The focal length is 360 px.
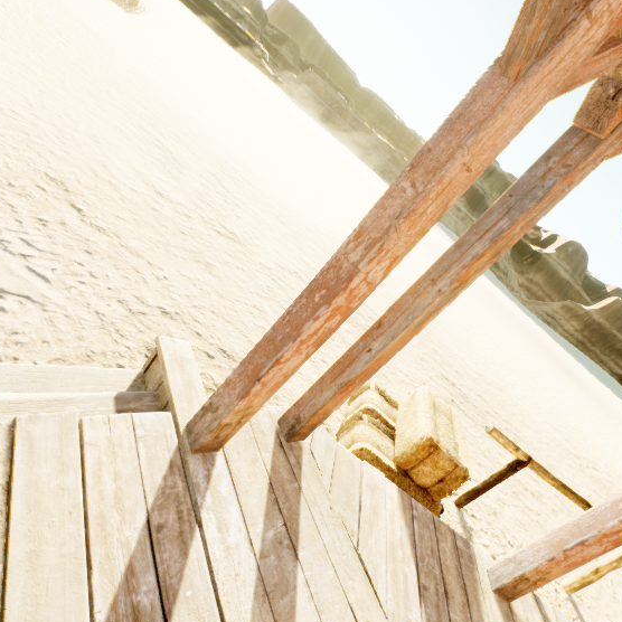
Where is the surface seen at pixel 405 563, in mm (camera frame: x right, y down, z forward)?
(636, 1677, 2436)

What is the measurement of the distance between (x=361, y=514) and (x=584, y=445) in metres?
12.6

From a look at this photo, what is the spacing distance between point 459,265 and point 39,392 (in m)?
2.39

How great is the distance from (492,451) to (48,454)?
6.37m

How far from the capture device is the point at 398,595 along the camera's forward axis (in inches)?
87.3

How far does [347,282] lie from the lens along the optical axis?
150cm

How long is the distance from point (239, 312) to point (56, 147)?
2.89 metres

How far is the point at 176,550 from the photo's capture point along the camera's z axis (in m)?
1.65

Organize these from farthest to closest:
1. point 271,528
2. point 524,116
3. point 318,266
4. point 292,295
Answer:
point 318,266, point 292,295, point 271,528, point 524,116

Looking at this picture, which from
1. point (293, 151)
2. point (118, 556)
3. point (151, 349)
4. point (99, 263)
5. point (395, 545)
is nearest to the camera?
point (118, 556)

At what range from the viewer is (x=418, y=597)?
2.30m

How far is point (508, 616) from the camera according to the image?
2.70 metres

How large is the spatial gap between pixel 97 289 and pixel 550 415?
13.2 meters

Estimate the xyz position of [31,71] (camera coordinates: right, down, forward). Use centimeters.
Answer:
(-407, -352, 525)

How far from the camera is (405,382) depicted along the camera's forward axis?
580 cm

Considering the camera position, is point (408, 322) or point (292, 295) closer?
point (408, 322)

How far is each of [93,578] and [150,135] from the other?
687 cm

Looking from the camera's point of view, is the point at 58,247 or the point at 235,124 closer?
the point at 58,247

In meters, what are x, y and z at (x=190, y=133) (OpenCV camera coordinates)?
(-2.77, -4.13, 8.24)

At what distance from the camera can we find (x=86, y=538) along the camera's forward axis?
4.93 feet

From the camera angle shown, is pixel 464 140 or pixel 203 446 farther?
pixel 203 446

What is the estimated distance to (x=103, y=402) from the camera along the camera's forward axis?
2087 millimetres

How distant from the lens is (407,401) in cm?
379
